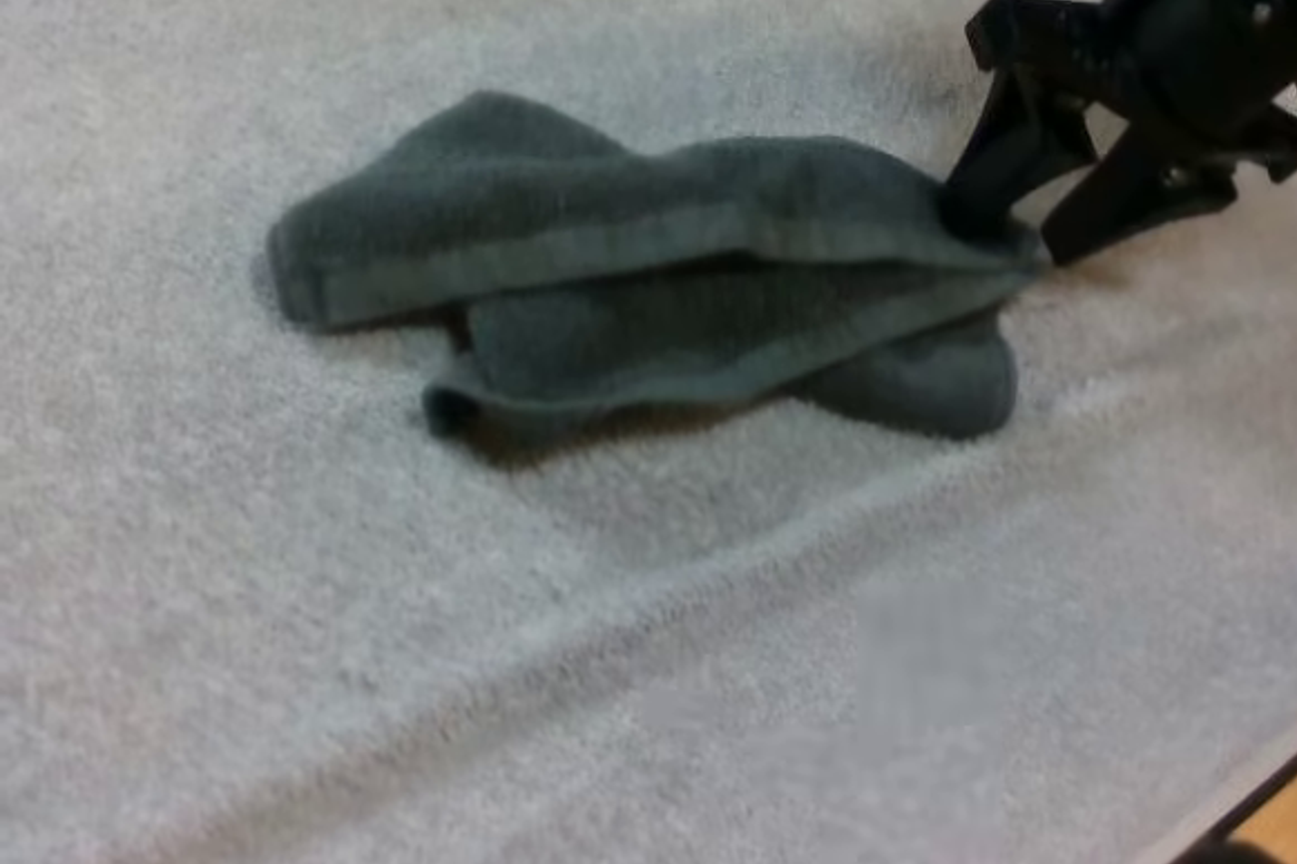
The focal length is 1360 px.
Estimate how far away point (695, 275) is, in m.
0.486
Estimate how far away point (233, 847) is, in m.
0.357
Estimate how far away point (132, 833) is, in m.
0.351
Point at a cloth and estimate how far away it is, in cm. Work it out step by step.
Pixel: (706, 275)
Endpoints: (271, 237), (999, 336)
Apparent size = √((999 − 271)² + (336 − 237)²) = 735 px
Physical size ≈ 27.3 cm
Distance = focal length × physical size ÷ apparent size = 1360 × 27.3 ÷ 735 = 50.5 cm
